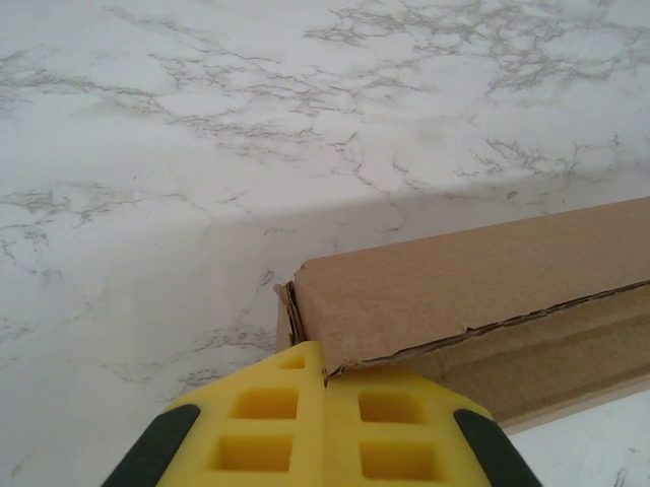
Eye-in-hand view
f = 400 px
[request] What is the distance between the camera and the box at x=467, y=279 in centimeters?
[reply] 10.2 centimetres.
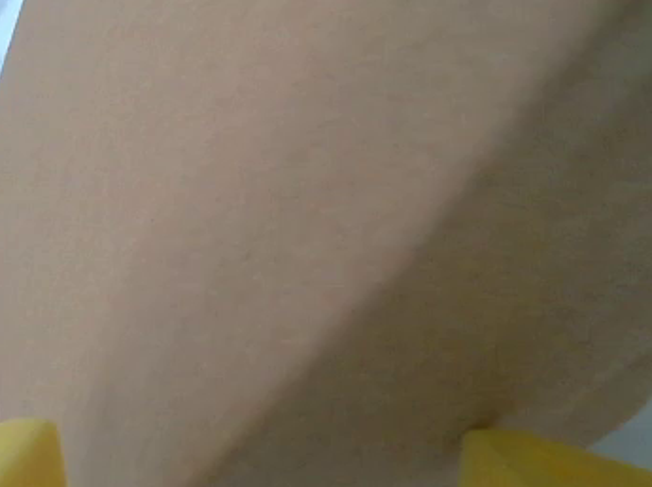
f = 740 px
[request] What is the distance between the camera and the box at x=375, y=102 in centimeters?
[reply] 7.2 centimetres.
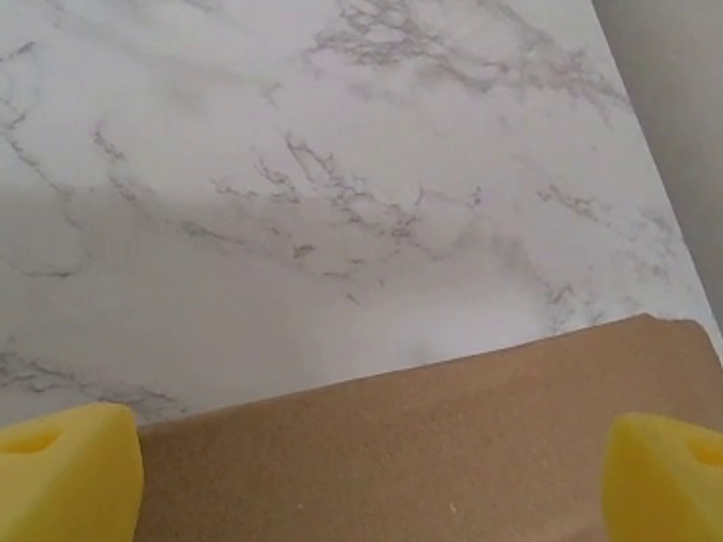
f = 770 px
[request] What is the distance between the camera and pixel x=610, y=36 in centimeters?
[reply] 78.3 centimetres.
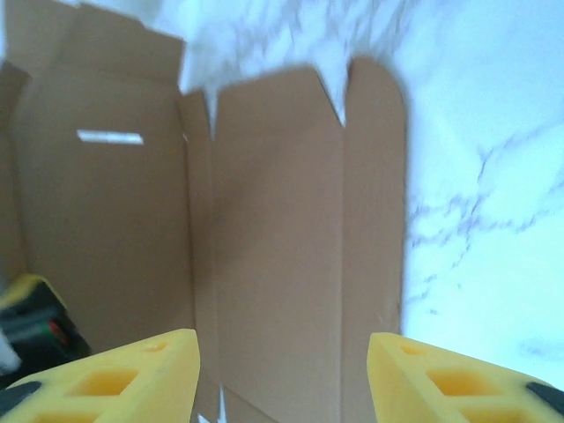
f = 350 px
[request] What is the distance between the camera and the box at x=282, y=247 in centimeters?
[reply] 30.1 centimetres.
